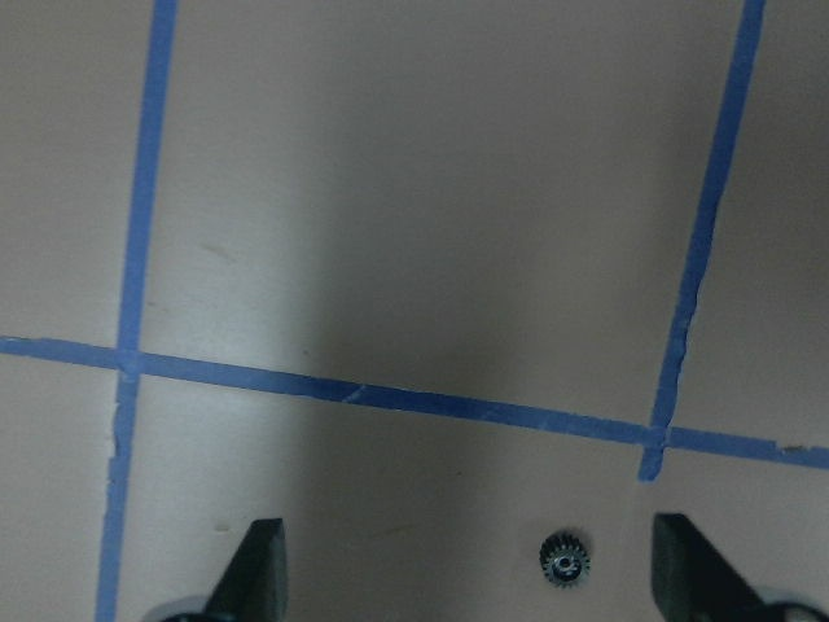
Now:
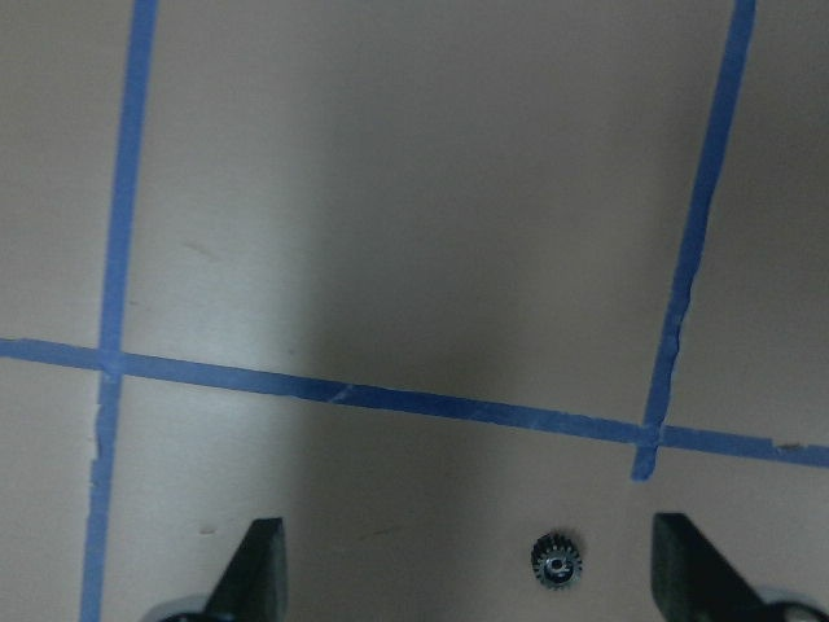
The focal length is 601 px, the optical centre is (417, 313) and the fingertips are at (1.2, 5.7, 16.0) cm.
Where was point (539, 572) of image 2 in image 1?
[547, 571]
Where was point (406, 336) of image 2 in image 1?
[418, 339]
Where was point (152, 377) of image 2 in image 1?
[169, 377]
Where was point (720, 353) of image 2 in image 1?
[725, 356]
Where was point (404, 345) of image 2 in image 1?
[417, 348]
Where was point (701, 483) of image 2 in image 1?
[706, 484]
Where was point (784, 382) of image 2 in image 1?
[785, 386]
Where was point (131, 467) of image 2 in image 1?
[147, 464]
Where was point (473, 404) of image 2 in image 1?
[483, 405]
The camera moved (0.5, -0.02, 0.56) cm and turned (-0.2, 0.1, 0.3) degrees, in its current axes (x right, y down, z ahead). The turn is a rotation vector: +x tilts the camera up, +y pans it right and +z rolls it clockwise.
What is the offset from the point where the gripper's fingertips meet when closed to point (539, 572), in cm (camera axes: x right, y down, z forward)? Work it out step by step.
Same point in image 1: (547, 571)
Lens distortion: small
With the camera's turn undone = (547, 571) rotated by (0.2, -0.1, -0.3) degrees = (547, 568)
Parallax in x = 547 - 539 = 8 px, too small to triangulate
Depth ≈ 27.3 cm
Right of the camera = (x - centre x) * depth / focal length = (539 - 417) * 27.3 / 601 = 5.5 cm
Down from the camera = (y - centre y) * depth / focal length = (572 - 313) * 27.3 / 601 = 11.8 cm
Offset = (right, down, depth) - fingertips = (5.5, 11.8, 27.3) - (1.2, 5.7, 16.0) = (4.3, 6.1, 11.3) cm
Would the fingertips close on that exact spot? no
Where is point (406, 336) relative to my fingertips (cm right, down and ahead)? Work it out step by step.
Same point in image 1: (418, 339)
Lens distortion: small
With the camera's turn undone = (418, 339) rotated by (0.2, -0.1, -0.3) degrees = (417, 337)
Parallax in x = 417 - 406 = 11 px
Pixels from centre = 417 - 417 = 0 px
Depth = (focal length * move right - pixels from centre * move ahead) / parallax = (601 * 0.5 - 0 * 0.56) / 11 = (300.5 - 0) / 11 = 300.5 / 11 = 27.3 cm
Right of the camera = (x - centre x) * depth / focal length = (406 - 417) * 27.3 / 601 = -0.5 cm
Down from the camera = (y - centre y) * depth / focal length = (336 - 313) * 27.3 / 601 = 1.0 cm
Offset = (right, down, depth) - fingertips = (-0.5, 1.0, 27.3) - (1.2, 5.7, 16.0) = (-1.7, -4.7, 11.3) cm
Would the fingertips close on that exact spot? no
